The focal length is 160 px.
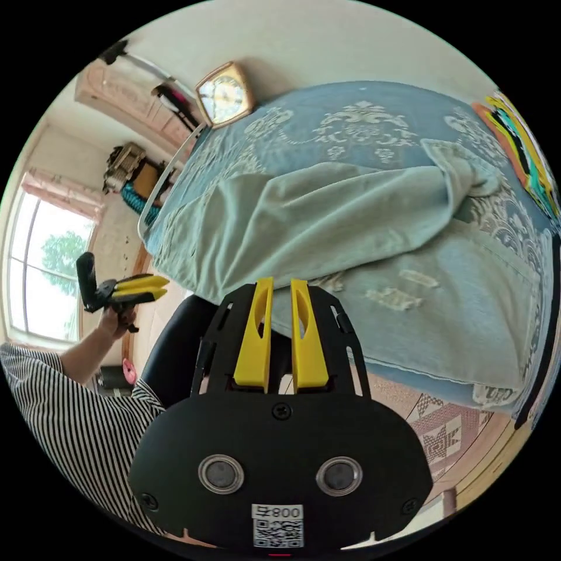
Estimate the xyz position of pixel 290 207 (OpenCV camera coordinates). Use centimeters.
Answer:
(2.0, -13.7, 27.2)

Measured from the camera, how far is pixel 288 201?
28.4 centimetres

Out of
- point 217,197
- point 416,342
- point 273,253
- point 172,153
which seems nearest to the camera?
point 416,342

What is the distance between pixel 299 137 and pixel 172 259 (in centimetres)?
55.7

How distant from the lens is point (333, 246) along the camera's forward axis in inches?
9.33

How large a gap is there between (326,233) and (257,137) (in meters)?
0.549

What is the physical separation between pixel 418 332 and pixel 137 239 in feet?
11.266

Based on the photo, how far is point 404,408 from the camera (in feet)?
1.900

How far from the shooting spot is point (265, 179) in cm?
34.6

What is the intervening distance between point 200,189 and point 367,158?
2.020 ft

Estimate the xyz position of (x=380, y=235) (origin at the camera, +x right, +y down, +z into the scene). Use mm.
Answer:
(148, -73, 208)

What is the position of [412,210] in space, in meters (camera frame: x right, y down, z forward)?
(0.204, -0.114, 0.187)

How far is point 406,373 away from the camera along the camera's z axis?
0.161 m

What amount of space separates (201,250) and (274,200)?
234mm

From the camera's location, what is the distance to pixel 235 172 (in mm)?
469

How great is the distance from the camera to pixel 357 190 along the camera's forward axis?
231mm

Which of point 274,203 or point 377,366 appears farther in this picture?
point 274,203

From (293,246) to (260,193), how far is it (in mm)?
175

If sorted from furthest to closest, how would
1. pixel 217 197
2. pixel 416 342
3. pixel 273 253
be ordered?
pixel 217 197 → pixel 273 253 → pixel 416 342

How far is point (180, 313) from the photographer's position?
0.395 meters

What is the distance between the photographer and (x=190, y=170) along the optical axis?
0.700 metres

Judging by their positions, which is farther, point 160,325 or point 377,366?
point 160,325

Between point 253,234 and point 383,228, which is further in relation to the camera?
point 253,234
